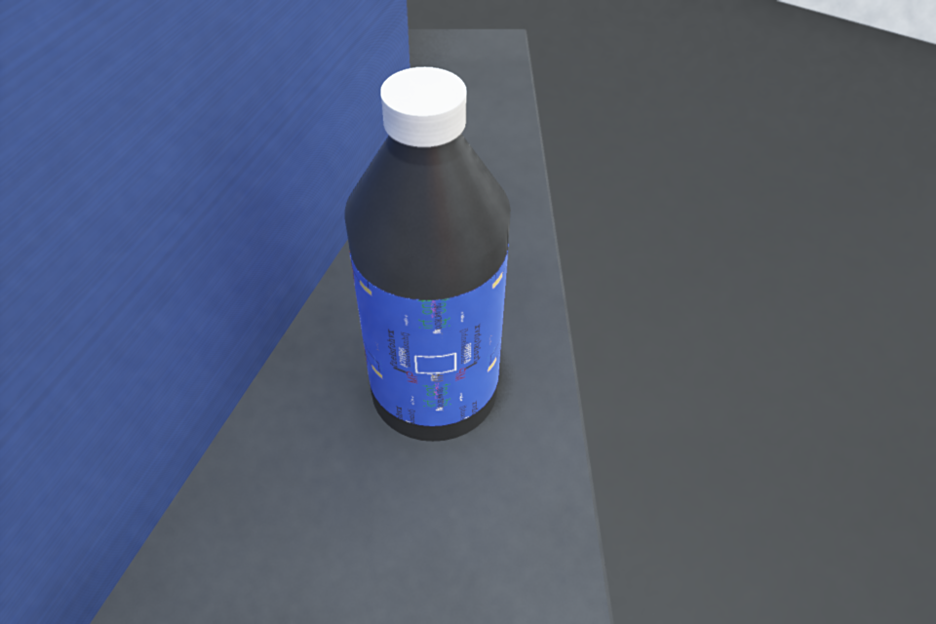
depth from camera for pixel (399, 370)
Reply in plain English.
The depth is 33.5 centimetres.

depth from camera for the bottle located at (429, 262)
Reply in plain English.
The depth is 28.0 centimetres.

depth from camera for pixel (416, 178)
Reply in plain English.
The depth is 27.0 centimetres.

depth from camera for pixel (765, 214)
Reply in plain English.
The depth is 169.8 centimetres.

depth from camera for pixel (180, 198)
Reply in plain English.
The depth is 29.8 centimetres.

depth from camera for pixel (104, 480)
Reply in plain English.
The depth is 30.0 centimetres.

